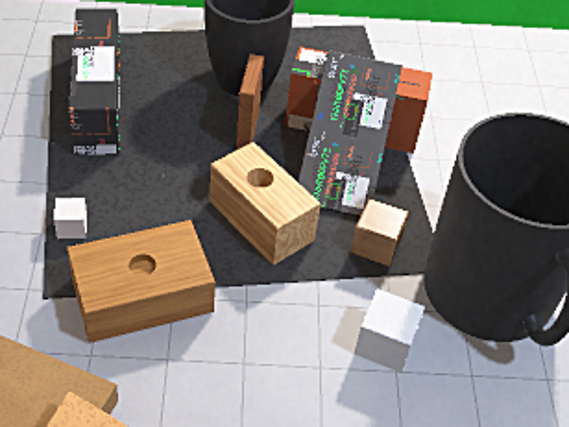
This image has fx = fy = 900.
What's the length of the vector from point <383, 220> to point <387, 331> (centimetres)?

9.1

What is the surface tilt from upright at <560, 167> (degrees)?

1

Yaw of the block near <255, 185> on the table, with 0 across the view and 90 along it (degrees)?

50

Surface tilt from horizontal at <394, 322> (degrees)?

0

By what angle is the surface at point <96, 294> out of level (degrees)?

0

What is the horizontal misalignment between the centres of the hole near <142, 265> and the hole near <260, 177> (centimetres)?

10.5

